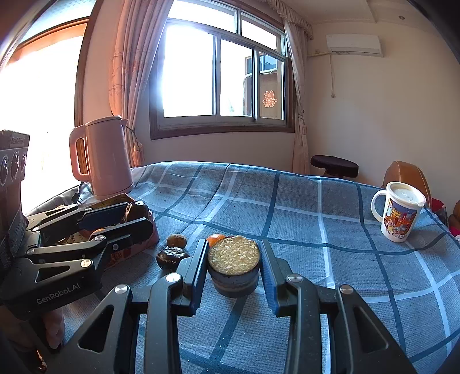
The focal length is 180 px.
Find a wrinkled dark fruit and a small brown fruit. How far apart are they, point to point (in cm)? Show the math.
Wrinkled dark fruit: pixel (172, 257), depth ≈ 19.7 cm
Small brown fruit: pixel (176, 241), depth ≈ 24.0 cm
Gap in the image plane ≈ 1.2 cm
Depth gap = 24.0 - 19.7 = 4.3 cm
Total distance = √(gap in the image plane² + depth gap²) = √(1.2² + 4.3²) = 4.5 cm
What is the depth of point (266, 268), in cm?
9.0
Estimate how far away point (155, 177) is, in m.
0.484
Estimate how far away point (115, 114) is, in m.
0.832
